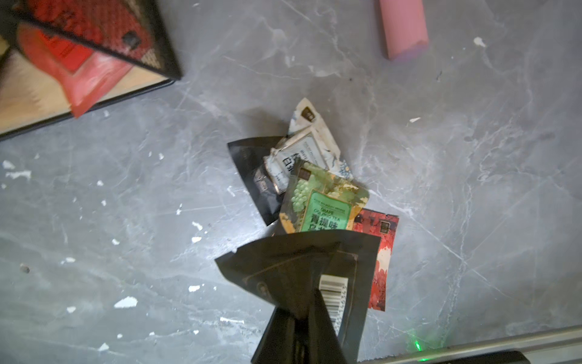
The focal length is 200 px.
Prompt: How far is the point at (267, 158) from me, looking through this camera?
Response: Depth: 0.163 m.

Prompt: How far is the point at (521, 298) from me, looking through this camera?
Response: Depth: 0.210 m.

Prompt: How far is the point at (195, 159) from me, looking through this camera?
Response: Depth: 0.179 m.

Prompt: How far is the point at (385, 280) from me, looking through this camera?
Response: Depth: 0.188 m.

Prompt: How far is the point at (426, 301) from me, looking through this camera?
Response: Depth: 0.211 m.

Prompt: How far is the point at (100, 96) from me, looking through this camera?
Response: Depth: 0.147 m.

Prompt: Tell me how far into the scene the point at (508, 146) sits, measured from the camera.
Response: It's about 0.173 m away.

